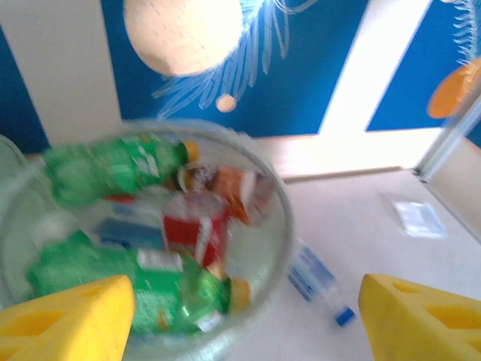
I'm about to grab the green plastic bottle at 86,173. How wide is it? -> The span of the green plastic bottle at 86,173 from edge to edge is 2.3 inches.
What's your best estimate of how long the green plastic bottle at 86,173 is? -> Based on the photo, the length of the green plastic bottle at 86,173 is estimated at 6.2 inches.
Let me know the depth of the green plastic bottle at 86,173. -> From the lens, the green plastic bottle at 86,173 is about 11.0 inches away.
